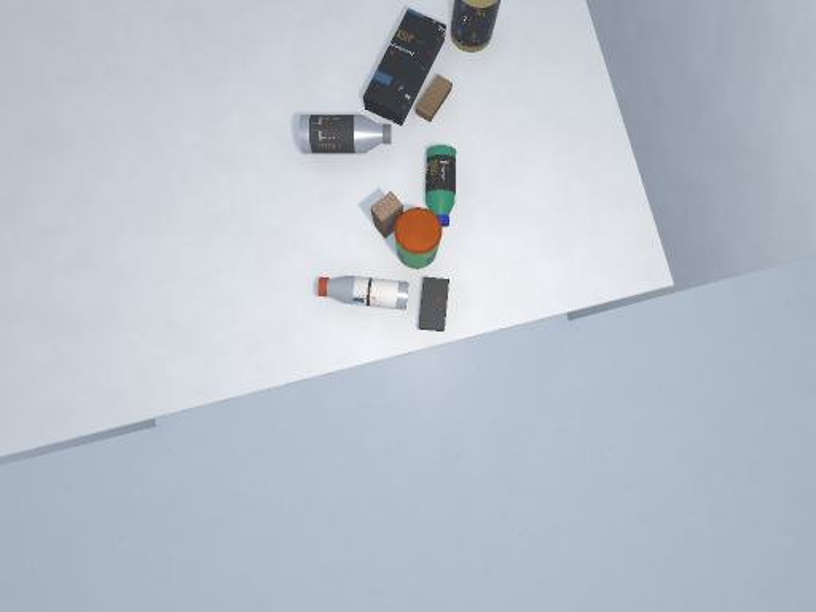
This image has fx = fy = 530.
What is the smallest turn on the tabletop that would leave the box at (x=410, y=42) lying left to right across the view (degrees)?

64°.

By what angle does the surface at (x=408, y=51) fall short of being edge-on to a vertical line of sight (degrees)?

90°.

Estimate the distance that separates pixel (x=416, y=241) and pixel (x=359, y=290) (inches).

5.1in.

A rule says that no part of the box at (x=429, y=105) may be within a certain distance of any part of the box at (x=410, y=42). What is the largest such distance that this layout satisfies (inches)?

0.4in.

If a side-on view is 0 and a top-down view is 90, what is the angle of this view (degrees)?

84°.

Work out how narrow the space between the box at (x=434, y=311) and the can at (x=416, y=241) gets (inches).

0.7in.

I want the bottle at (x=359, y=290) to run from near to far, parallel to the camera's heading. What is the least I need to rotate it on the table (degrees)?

84°.

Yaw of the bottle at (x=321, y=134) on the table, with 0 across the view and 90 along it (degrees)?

0°.

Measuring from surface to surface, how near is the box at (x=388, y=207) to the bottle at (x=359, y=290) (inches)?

2.7in.

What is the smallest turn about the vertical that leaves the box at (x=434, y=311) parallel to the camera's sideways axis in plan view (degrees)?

84°.

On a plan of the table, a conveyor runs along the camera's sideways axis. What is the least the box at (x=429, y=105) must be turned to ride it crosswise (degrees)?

32°.

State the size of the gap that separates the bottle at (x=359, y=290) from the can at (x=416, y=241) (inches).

1.0in.

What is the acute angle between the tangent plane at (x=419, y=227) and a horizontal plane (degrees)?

0°.

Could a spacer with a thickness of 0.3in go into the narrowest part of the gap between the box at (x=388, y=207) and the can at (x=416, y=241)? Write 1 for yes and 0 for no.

1

